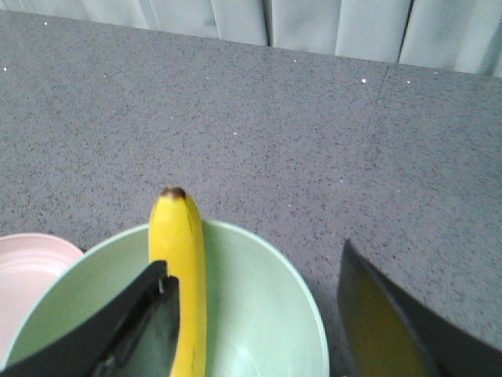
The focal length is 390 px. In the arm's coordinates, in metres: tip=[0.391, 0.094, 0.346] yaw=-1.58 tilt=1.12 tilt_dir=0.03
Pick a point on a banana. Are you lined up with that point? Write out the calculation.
Banana: pixel (175, 236)
Spot straight below the gripper: below the image
Offset right in the image: about -0.063 m
Offset up in the image: about 0.094 m
Image right, in the arm's axes = (cos(yaw), sin(yaw)) = (cos(-1.58), sin(-1.58)) = (-0.009, -1.000)
Image up, in the arm's axes = (-sin(yaw), cos(yaw)) = (1.000, -0.009)
Move = offset right * image right + offset up * image up = -0.063 * (-0.009, -1.000) + 0.094 * (1.000, -0.009) = (0.095, 0.062) m
New position = tip + move = (0.391, 0.094) + (0.095, 0.062) = (0.486, 0.156) m
Length of the move = sqrt(0.095^2 + 0.062^2) = 0.113 m
Lined up (within 0.02 m)? 0.113 >= 0.02, so no
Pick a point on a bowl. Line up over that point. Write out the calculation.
Bowl: pixel (265, 330)
Spot straight below the gripper: below the image
Offset right in the image: about -0.012 m
Offset up in the image: about 0.068 m
Image right, in the arm's axes = (cos(yaw), sin(yaw)) = (cos(-1.58), sin(-1.58)) = (-0.009, -1.000)
Image up, in the arm's axes = (-sin(yaw), cos(yaw)) = (1.000, -0.009)
Move = offset right * image right + offset up * image up = -0.012 * (-0.009, -1.000) + 0.068 * (1.000, -0.009) = (0.068, 0.011) m
New position = tip + move = (0.391, 0.094) + (0.068, 0.011) = (0.459, 0.105) m
Length of the move = sqrt(0.068^2 + 0.011^2) = 0.069 m
Already lined up (within 0.02 m)? 0.069 >= 0.02, so no
